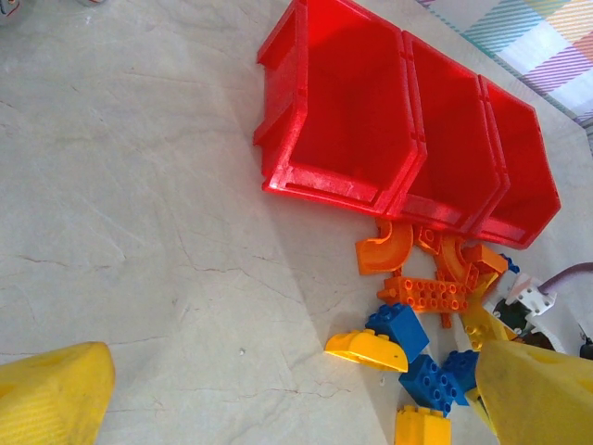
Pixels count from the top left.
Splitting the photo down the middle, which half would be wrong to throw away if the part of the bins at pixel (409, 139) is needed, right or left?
right
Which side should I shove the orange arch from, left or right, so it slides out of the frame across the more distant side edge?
right
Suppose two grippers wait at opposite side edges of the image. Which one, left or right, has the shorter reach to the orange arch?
right
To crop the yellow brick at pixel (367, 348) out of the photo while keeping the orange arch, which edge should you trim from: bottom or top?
bottom
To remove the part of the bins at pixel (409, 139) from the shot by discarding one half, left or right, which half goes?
right
